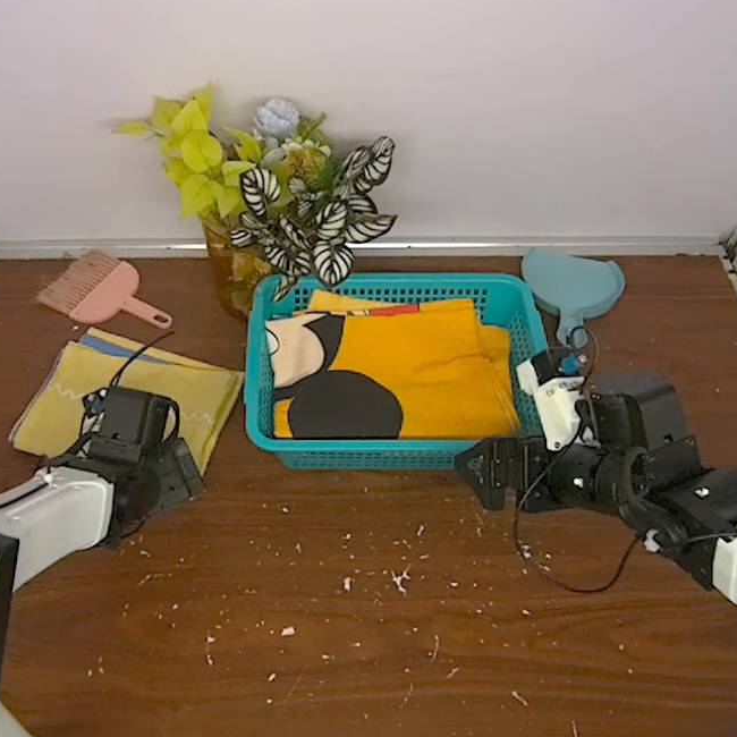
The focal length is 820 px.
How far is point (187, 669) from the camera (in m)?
0.86
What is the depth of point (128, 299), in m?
1.18
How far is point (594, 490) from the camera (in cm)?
69.3
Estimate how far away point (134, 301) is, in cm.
117.7
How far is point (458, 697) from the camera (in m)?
0.83
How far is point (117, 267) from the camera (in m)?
1.22
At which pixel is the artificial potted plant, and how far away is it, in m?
(288, 198), 0.928 m
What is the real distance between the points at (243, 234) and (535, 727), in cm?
59.8
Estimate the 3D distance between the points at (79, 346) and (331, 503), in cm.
40.4
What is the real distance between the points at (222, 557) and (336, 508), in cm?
14.3
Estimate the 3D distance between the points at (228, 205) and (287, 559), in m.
0.40
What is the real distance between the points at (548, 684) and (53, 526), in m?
0.54
